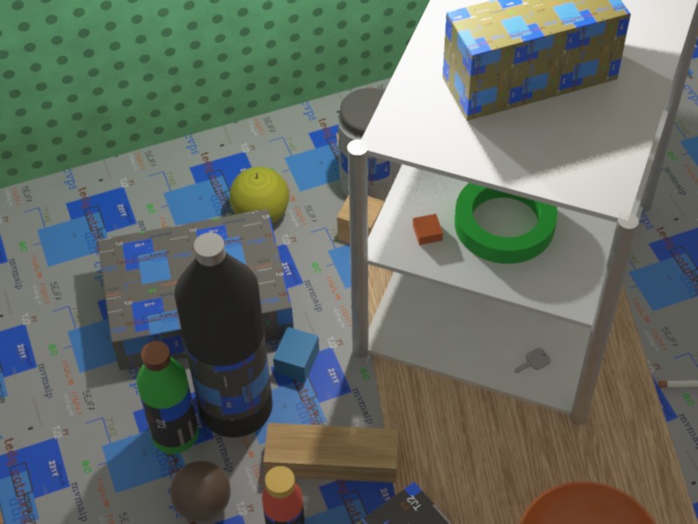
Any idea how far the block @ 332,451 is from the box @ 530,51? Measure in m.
0.50 m

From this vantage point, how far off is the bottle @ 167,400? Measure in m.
1.40 m

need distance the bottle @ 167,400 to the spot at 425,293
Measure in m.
0.38 m

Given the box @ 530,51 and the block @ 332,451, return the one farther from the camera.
the block

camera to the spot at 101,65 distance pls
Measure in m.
1.75 m

